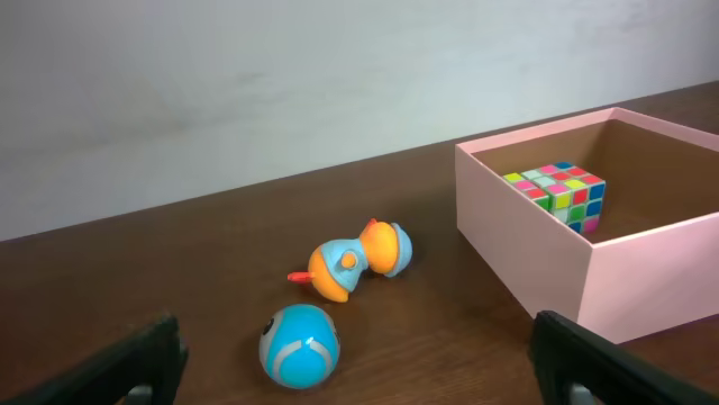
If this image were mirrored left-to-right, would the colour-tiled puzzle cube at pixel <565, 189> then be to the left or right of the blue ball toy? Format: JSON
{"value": "left"}
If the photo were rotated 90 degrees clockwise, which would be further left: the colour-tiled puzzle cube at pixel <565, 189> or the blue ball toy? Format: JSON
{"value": "the blue ball toy"}
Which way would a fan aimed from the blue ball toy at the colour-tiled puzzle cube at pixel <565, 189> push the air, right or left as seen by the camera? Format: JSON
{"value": "right"}
